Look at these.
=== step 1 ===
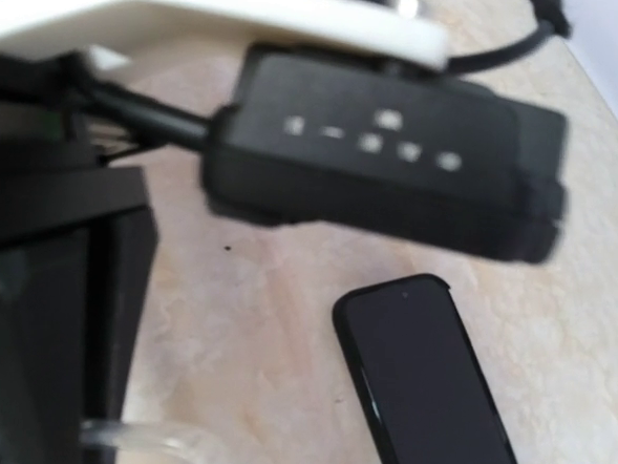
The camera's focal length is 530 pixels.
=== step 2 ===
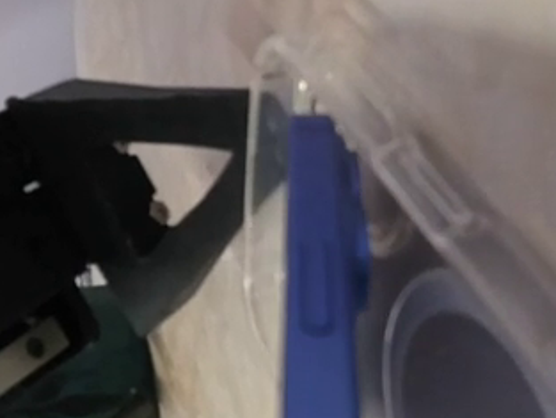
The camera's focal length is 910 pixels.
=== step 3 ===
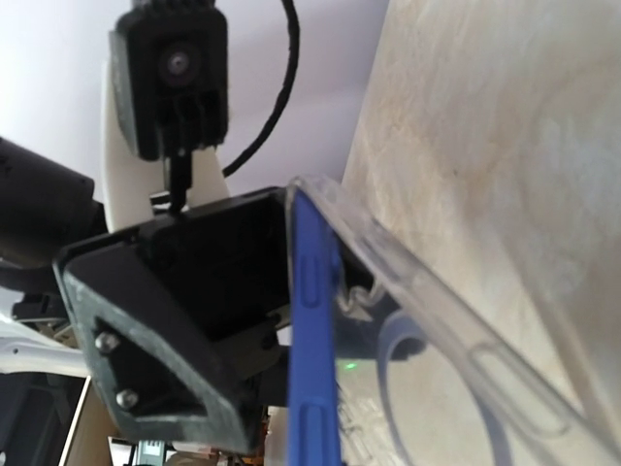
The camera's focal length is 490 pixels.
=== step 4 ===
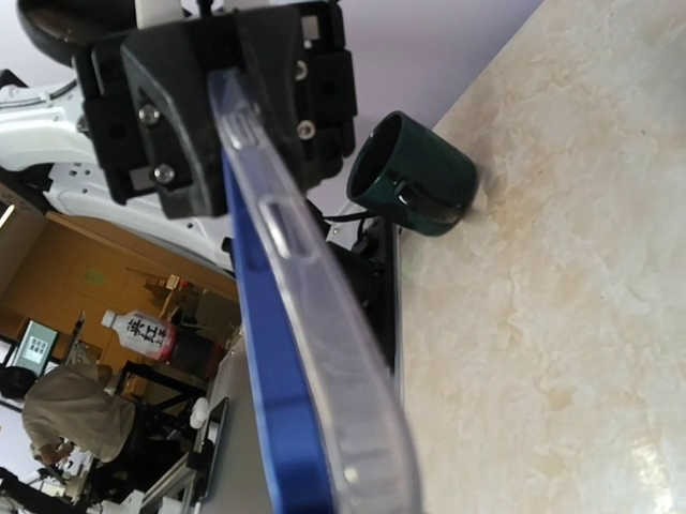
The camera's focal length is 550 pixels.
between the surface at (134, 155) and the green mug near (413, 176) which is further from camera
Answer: The green mug near (413, 176)
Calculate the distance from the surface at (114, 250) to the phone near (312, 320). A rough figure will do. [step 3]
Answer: Roughly 85 millimetres
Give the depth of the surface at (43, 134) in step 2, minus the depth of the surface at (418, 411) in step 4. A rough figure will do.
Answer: -180 millimetres
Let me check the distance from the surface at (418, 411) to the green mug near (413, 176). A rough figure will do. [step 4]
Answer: Roughly 183 millimetres
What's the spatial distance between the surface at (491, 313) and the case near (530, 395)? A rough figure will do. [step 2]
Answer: Roughly 13 millimetres
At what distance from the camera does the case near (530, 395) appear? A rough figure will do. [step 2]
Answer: Roughly 118 millimetres
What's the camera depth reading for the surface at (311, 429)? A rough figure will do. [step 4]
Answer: Roughly 69 millimetres
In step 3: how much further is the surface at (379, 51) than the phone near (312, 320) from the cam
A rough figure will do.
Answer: Roughly 357 millimetres
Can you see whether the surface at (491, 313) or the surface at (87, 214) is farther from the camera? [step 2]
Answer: The surface at (87, 214)
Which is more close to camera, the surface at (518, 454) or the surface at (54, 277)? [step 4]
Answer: The surface at (518, 454)
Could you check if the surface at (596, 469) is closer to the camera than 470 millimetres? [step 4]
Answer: Yes
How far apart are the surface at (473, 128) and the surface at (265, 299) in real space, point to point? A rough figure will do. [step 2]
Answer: Roughly 107 millimetres
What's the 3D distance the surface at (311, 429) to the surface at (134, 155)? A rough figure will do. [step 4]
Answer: Roughly 158 millimetres
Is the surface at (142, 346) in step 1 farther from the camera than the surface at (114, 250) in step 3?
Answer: Yes
